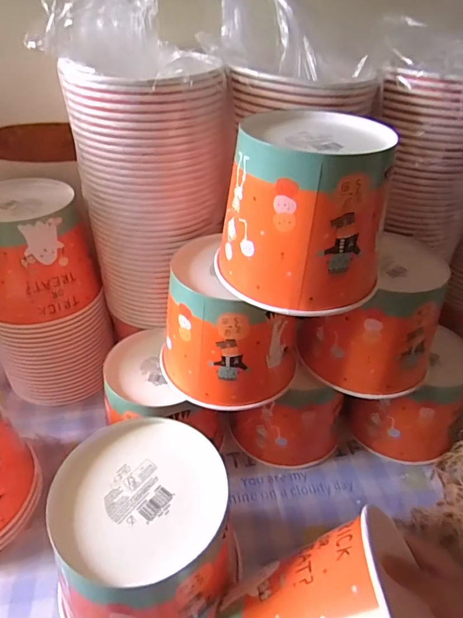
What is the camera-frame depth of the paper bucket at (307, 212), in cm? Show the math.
Edges: (323, 110), (292, 316)
True span across the view ≈ 18.8 cm
Span in pixels = √((323 − 292)² + (316 − 110)²) = 208 px
Focal length ≈ 430 px
Distance from the camera = focal length × true span ÷ span in pixels = 430 × 18.8 ÷ 208 = 38.9 cm
